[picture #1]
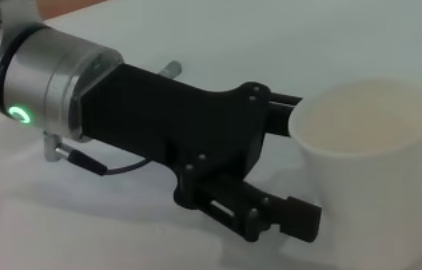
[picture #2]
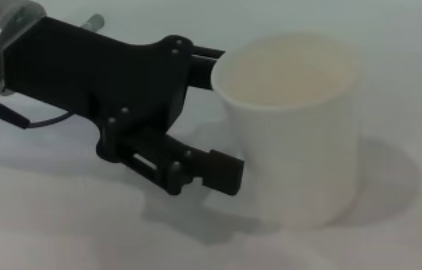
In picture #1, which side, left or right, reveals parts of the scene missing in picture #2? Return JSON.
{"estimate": "left"}
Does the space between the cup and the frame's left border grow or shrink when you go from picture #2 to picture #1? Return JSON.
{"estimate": "grow"}
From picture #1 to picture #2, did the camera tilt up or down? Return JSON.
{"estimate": "down"}
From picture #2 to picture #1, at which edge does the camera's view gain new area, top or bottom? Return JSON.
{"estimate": "top"}
